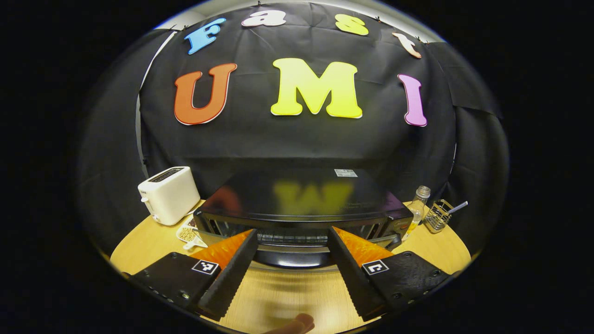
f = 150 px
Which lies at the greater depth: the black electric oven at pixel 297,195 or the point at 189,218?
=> The point at 189,218 is further away.
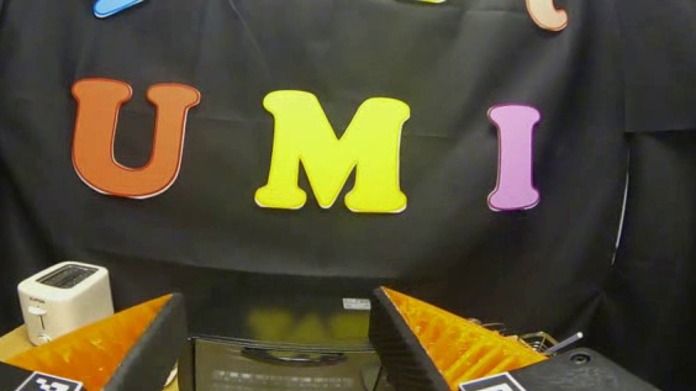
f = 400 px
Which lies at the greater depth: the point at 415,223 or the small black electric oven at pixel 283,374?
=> The point at 415,223 is further away.
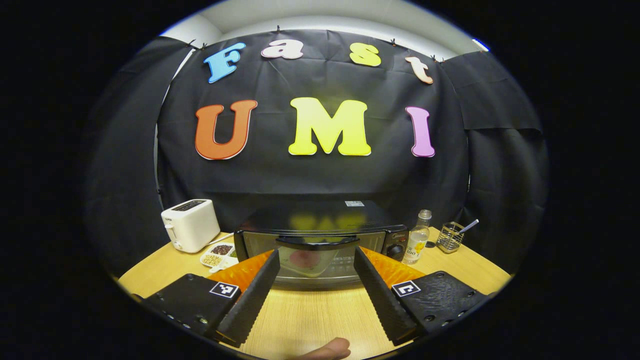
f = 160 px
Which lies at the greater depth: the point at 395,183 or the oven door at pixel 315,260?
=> The point at 395,183 is further away.
